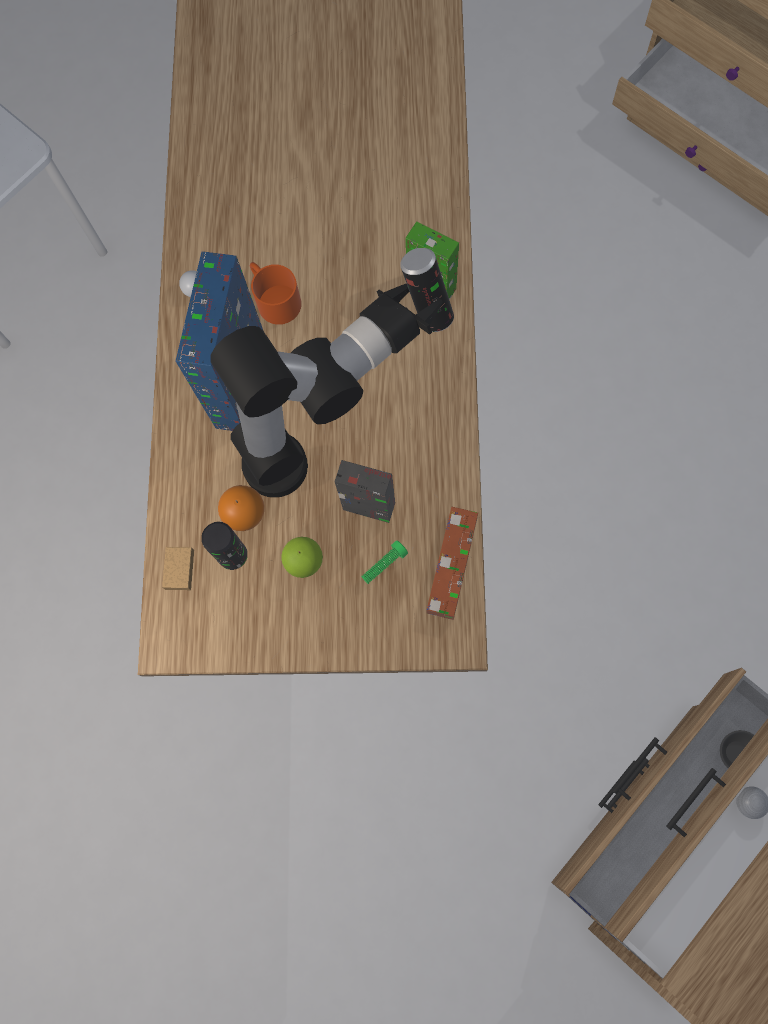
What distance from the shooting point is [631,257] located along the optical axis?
2.70 m

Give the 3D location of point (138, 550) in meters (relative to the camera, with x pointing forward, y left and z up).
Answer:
(2.531, 0.645, -0.101)

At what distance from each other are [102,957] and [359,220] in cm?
177.2

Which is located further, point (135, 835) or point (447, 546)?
point (135, 835)

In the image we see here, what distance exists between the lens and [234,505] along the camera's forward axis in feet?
5.35

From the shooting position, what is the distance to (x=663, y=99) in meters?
2.55

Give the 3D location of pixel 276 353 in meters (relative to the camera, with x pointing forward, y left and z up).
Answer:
(1.343, 0.150, 0.221)

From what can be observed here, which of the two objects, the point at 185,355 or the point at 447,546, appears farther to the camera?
the point at 447,546

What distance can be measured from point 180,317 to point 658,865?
132.6cm

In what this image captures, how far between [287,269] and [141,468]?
3.366ft

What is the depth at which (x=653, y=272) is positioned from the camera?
105.70 inches

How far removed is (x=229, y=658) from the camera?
1634mm

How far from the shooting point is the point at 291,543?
162.4 cm

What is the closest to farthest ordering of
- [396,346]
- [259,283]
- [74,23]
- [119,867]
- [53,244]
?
[396,346] < [259,283] < [119,867] < [53,244] < [74,23]

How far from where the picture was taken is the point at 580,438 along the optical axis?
2563mm

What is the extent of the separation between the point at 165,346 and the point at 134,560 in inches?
34.81

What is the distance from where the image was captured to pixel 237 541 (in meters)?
1.59
